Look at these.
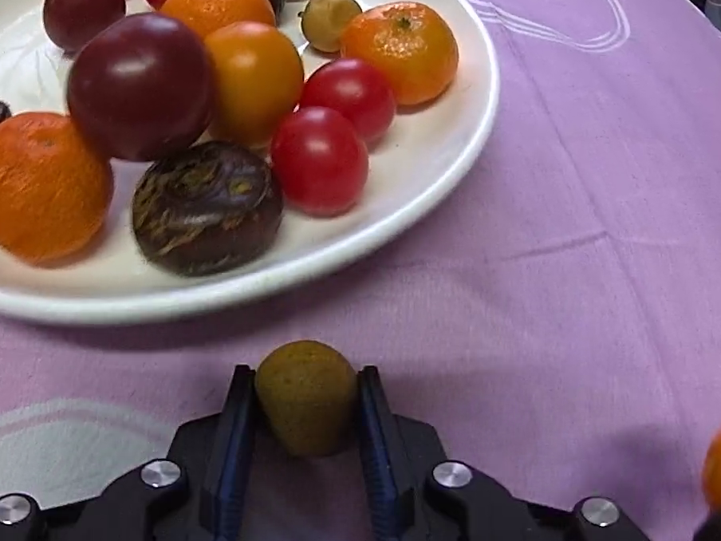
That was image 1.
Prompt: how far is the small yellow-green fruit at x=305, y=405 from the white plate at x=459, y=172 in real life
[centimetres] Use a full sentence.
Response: The white plate at x=459, y=172 and the small yellow-green fruit at x=305, y=405 are 7.2 centimetres apart.

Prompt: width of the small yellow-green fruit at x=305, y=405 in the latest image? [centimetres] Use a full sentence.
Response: Edge to edge, the small yellow-green fruit at x=305, y=405 in the latest image spans 2.3 centimetres.

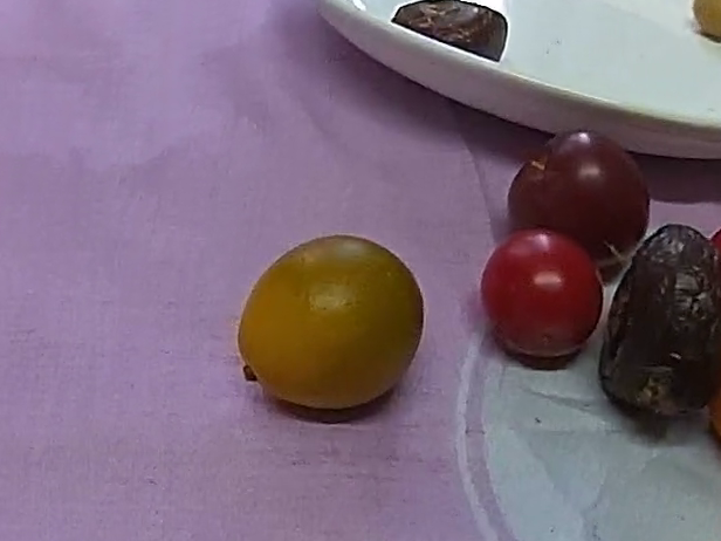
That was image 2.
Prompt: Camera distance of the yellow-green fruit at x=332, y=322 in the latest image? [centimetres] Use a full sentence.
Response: The distance from the camera to the yellow-green fruit at x=332, y=322 in the latest image is 14.5 centimetres.

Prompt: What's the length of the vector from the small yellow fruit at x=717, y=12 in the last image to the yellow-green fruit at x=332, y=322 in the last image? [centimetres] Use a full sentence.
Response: The distance separating the small yellow fruit at x=717, y=12 in the last image and the yellow-green fruit at x=332, y=322 in the last image is roughly 27.5 centimetres.

